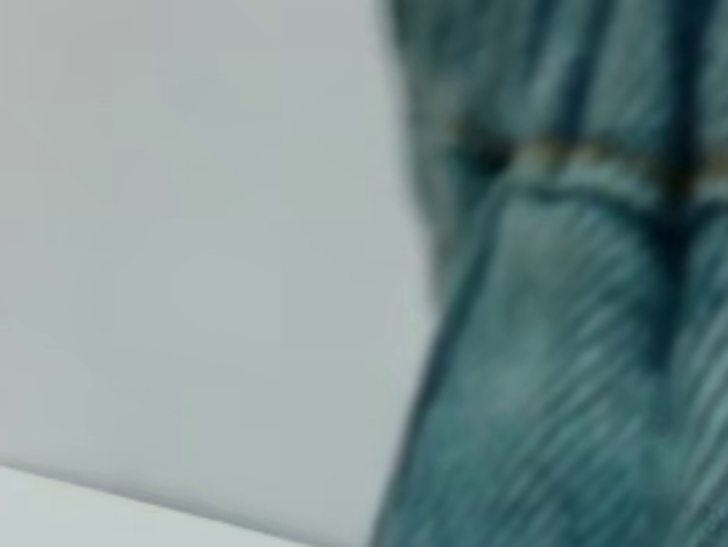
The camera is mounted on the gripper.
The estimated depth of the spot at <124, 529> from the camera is 58.0 centimetres.
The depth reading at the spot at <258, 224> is 51.2 centimetres.
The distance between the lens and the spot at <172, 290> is 54.5 centimetres.
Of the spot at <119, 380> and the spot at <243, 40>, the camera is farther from the spot at <119, 380>.
